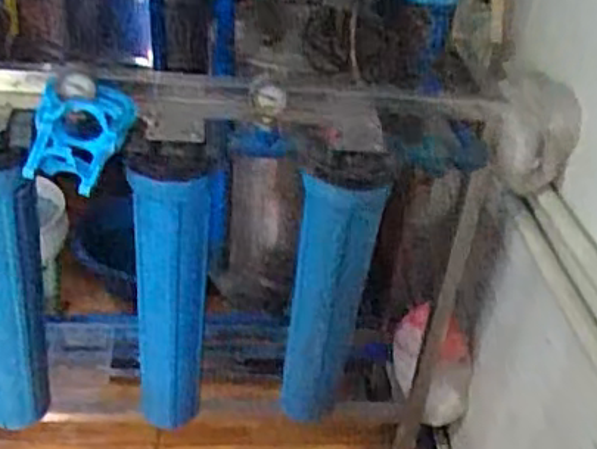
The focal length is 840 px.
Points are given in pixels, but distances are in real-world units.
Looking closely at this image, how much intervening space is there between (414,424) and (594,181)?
77.7 cm

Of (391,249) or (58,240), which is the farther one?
(58,240)

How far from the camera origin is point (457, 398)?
1779 millimetres

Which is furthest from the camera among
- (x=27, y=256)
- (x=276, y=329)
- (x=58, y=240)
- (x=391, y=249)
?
(x=58, y=240)

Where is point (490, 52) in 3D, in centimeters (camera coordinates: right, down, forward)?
(36.9, -33.1, 163.1)

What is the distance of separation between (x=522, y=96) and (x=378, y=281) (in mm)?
566

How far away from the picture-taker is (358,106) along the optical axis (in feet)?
4.158

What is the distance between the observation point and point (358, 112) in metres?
1.264

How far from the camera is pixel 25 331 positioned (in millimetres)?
1378

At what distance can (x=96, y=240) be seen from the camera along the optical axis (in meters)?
2.222

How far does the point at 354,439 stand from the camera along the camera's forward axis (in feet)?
6.258

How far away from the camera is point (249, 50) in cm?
185.2

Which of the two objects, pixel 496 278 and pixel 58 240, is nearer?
pixel 496 278

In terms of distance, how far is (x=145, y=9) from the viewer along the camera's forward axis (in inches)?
85.17

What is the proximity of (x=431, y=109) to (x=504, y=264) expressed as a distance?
389 mm

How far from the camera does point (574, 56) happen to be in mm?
1508

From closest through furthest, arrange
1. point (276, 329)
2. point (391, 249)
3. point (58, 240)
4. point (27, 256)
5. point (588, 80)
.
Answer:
point (27, 256) < point (588, 80) < point (391, 249) < point (276, 329) < point (58, 240)

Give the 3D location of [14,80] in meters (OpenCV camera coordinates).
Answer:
(-0.399, -0.202, 1.211)

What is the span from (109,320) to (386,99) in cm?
92.1

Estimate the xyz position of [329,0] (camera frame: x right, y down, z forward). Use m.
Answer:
(0.062, -0.442, 1.696)

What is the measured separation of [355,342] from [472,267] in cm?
35.3

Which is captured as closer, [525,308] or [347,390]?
[525,308]

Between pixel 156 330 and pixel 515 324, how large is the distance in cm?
67.7
